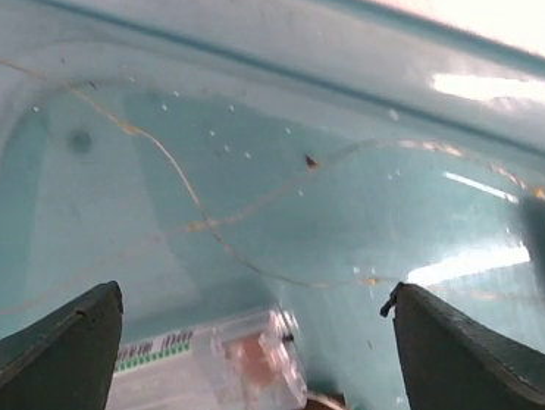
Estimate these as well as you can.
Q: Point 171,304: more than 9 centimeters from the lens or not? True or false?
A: True
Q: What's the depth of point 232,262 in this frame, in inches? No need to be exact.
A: The camera is 8 inches from point 232,262.
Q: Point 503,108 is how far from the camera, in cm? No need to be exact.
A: Maybe 9 centimeters.
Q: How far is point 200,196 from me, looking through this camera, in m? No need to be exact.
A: I'd estimate 0.19 meters.
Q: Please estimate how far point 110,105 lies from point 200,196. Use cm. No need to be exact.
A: roughly 4 centimeters
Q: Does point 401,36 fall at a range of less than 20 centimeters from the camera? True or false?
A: True
